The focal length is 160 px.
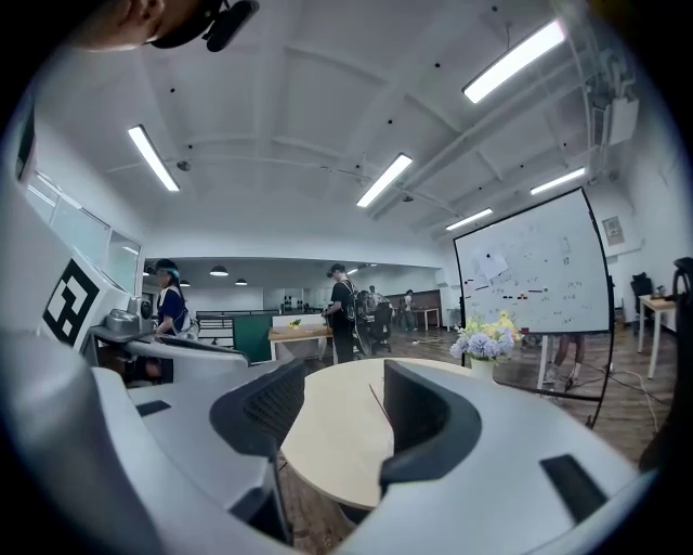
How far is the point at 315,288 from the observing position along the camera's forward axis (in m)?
4.935

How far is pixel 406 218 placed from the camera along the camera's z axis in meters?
4.214

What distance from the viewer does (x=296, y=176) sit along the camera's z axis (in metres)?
2.708

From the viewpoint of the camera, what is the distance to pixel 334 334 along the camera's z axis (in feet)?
6.736

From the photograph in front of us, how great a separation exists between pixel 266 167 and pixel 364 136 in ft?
5.700

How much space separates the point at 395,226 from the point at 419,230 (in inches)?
32.46

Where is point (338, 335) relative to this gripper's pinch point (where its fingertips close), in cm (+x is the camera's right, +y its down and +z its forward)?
(-7.8, 66.0, 192.0)

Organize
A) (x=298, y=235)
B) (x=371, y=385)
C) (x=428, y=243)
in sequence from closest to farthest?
(x=371, y=385) → (x=298, y=235) → (x=428, y=243)

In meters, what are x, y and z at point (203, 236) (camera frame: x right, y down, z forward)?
(-2.606, -0.791, 2.385)

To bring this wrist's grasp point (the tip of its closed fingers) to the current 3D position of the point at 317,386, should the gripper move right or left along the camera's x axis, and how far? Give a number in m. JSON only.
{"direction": "left", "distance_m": 0.133}

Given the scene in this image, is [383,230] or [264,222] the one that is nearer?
[264,222]

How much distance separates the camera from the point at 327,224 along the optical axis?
343.6 centimetres

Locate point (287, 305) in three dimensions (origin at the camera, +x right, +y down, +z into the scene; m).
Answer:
(-1.668, 0.733, 4.550)

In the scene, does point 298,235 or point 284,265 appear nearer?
point 298,235

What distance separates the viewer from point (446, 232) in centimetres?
443.0

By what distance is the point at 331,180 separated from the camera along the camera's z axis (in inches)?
114.41

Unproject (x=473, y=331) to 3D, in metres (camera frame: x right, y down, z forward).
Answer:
(0.376, 0.150, 0.392)

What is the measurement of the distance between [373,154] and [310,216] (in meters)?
1.721

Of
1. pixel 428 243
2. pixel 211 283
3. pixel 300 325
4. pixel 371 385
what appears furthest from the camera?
pixel 428 243

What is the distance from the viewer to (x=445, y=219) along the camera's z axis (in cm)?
377.8

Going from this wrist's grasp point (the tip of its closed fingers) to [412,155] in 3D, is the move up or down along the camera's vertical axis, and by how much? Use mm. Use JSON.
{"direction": "up", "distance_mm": 2220}

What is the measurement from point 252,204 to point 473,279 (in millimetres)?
3675

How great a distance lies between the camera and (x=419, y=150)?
7.190ft

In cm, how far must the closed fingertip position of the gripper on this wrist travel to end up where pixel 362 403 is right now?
66.7

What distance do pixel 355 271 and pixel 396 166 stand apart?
375.3 centimetres

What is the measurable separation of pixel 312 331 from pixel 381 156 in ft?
10.275
